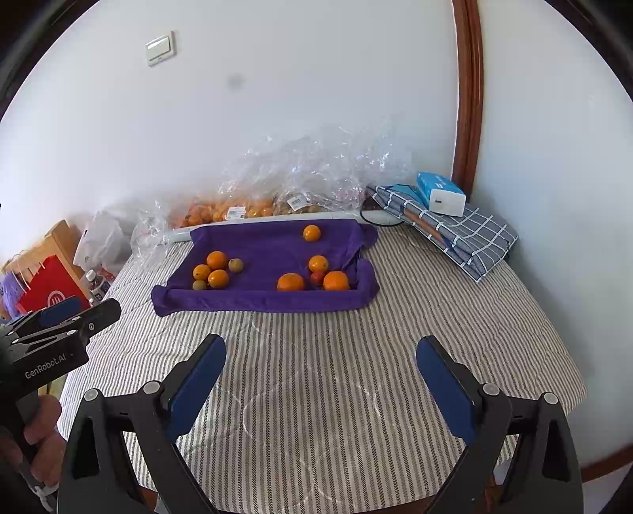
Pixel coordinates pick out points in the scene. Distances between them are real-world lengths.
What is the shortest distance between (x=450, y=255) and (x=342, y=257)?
202 millimetres

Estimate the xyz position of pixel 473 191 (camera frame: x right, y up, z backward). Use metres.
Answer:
(0.460, 0.234, -0.604)

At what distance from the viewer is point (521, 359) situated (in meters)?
0.24

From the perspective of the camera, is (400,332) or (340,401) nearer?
(340,401)

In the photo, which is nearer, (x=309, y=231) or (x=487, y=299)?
(x=487, y=299)

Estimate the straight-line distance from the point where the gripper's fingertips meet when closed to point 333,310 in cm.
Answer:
21.8

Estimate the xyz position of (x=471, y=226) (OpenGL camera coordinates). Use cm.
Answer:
(33.7, 9.5, -46.6)

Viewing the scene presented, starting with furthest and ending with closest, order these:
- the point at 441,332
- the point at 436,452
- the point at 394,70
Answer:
the point at 394,70 > the point at 441,332 > the point at 436,452

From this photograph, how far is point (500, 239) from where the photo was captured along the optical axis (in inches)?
16.56

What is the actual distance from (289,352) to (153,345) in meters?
0.23

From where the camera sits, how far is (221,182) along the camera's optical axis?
1.927 feet

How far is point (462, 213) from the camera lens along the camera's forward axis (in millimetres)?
477

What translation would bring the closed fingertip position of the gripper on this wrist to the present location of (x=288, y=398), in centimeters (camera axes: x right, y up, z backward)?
(-3.8, -11.3, -12.3)

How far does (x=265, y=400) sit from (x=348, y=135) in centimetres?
48.3

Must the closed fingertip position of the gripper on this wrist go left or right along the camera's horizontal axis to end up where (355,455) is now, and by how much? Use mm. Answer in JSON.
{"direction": "right", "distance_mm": 35}

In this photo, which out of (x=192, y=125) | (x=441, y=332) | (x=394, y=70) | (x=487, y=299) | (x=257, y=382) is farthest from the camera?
(x=192, y=125)

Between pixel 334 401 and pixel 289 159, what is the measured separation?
53.1 cm

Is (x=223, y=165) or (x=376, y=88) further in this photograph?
(x=223, y=165)

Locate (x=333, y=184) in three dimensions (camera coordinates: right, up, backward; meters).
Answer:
(0.030, 0.193, -0.533)

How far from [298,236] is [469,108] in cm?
58.4

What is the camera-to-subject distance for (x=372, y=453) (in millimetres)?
197

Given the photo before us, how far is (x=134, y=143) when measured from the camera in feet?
1.56

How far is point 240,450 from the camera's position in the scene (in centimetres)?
20.0

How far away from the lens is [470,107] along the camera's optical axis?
0.46m

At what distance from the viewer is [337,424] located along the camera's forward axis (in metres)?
0.23

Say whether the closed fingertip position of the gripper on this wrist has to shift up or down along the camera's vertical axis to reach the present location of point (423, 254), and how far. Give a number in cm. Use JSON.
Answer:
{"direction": "up", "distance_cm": 6.4}

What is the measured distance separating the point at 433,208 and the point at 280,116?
0.42m
